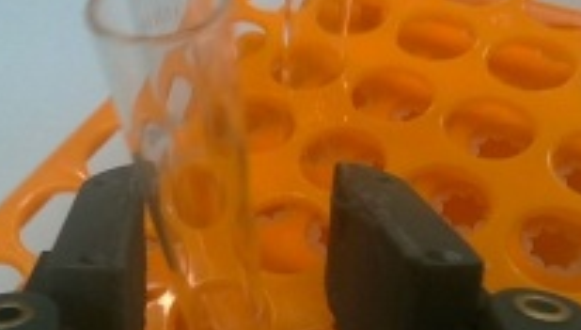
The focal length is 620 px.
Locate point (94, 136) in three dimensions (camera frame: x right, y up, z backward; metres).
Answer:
(-0.048, 0.007, -0.145)

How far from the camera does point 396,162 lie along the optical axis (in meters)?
0.134

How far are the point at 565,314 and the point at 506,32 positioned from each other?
100 mm

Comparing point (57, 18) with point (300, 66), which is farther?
point (57, 18)

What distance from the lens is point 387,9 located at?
0.168 meters

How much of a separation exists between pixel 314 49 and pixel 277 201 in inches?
1.87

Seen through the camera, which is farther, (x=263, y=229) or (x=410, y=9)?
(x=410, y=9)

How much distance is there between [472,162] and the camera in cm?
13.3

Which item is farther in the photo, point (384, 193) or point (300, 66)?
point (300, 66)

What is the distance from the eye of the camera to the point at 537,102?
0.142 m

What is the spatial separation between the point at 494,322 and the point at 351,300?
2.3 cm

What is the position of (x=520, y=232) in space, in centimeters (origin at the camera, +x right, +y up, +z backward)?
(4.3, -1.3, -12.3)

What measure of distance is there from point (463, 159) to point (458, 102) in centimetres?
1.6

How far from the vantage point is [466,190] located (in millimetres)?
131

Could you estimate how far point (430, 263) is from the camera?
7.3 cm

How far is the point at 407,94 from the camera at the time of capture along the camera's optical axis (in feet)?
0.489

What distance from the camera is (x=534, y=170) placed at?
0.429ft

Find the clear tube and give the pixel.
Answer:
(187,150)
